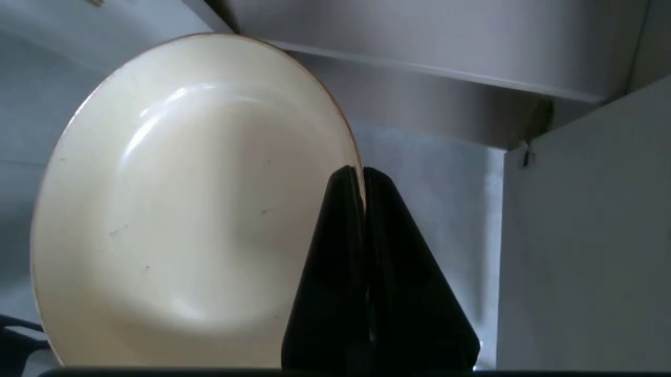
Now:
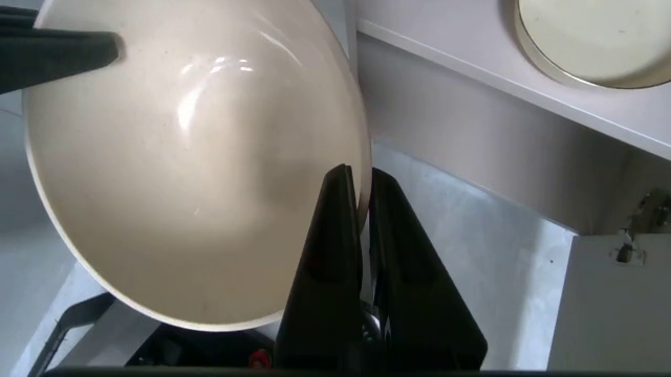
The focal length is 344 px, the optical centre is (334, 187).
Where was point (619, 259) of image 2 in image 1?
[524, 164]
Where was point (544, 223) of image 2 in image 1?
[490, 150]
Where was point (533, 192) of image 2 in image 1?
[459, 126]
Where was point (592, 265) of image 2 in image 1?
[515, 175]
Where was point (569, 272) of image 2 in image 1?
[505, 186]
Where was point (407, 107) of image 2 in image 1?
[341, 80]
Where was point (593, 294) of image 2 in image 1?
[517, 198]
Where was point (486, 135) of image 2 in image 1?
[411, 87]
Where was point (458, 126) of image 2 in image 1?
[386, 85]
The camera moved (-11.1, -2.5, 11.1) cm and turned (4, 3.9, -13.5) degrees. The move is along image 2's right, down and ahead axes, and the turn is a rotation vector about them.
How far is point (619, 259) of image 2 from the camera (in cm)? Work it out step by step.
Match in image 1: (524, 164)
Lens distortion: small
Without the rotation = (524, 164) rotated by (-4, -3.9, 13.5) degrees = (492, 229)
Disparity in x = 492 - 619 = -127 px
Pixels from centre = 492 - 334 = 158 px
Depth = (focal length × move right - pixels from centre × move ahead) / disparity = (344 × (-11.1) - 158 × 11.1) / (-127) = (-3818.4 - 1753.8) / (-127) = -5572.2 / (-127) = 43.9 cm
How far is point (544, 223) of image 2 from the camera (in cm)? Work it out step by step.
Match in image 1: (490, 150)
Lens distortion: small
Without the rotation = (490, 150) rotated by (-4, -3.9, 13.5) degrees = (464, 208)
Disparity in x = 464 - 544 = -80 px
Pixels from centre = 464 - 334 = 130 px
Depth = (focal length × move right - pixels from centre × move ahead) / disparity = (344 × (-11.1) - 130 × 11.1) / (-80) = (-3818.4 - 1443) / (-80) = -5261.4 / (-80) = 65.8 cm
